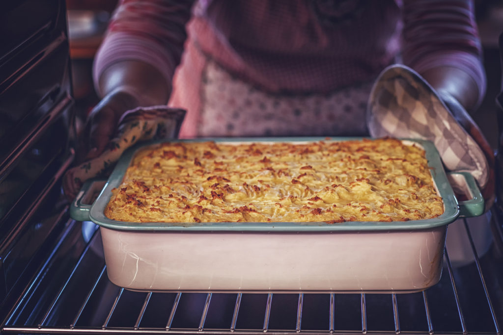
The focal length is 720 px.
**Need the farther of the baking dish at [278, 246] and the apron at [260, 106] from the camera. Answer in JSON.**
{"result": "apron"}

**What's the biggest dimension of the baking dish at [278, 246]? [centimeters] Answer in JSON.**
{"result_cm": 33.3}

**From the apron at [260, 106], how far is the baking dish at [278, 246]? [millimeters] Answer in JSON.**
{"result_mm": 475}

